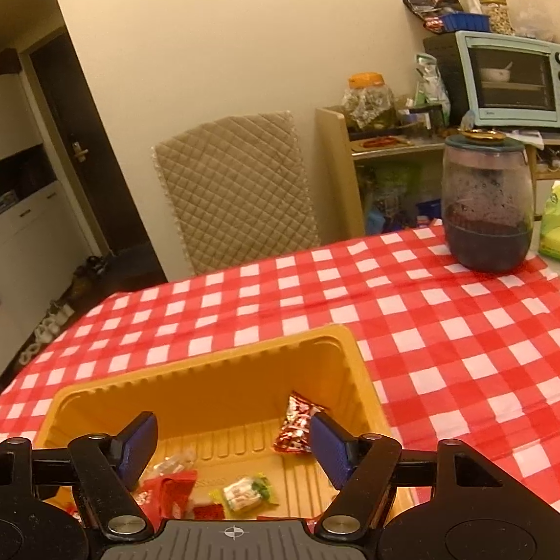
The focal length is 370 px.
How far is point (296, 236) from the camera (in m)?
1.095
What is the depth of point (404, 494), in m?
0.145
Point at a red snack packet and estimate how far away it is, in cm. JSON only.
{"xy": [292, 436], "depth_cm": 26.9}
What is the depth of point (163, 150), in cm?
97.8
